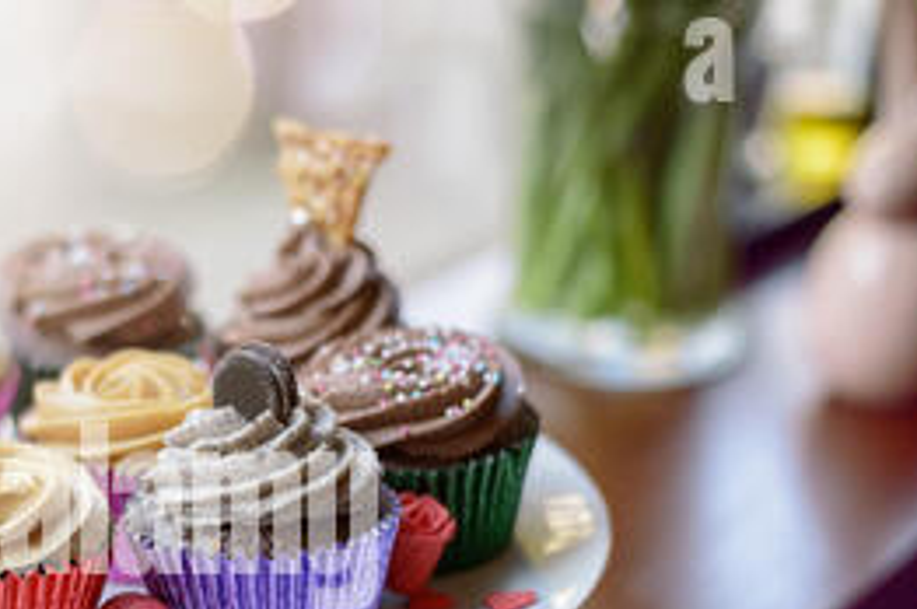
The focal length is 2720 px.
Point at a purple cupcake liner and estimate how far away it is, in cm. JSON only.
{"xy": [274, 603], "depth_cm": 69.4}
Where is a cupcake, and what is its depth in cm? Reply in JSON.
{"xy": [264, 526], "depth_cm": 69.5}
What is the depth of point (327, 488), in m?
0.696
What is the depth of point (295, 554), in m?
0.694
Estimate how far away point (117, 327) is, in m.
0.826
